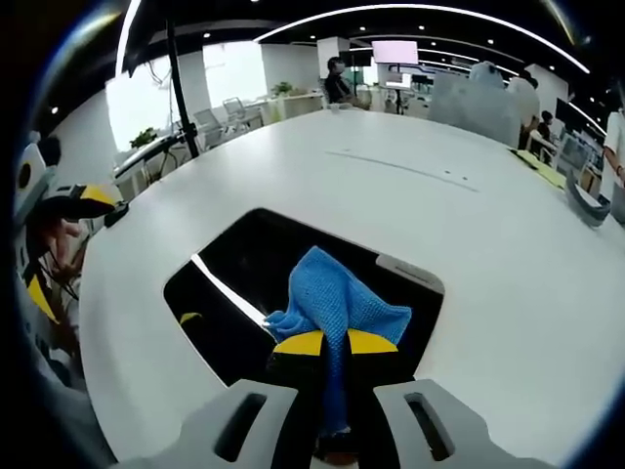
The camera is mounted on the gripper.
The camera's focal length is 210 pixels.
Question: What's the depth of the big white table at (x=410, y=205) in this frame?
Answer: 23.8 cm.

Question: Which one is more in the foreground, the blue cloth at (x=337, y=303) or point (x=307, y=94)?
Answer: The blue cloth at (x=337, y=303).

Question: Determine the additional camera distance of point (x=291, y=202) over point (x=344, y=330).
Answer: 15.9 cm.

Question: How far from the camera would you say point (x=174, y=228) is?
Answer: 25.5 cm.

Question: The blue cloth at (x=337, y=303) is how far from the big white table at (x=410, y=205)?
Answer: 17.6 cm.

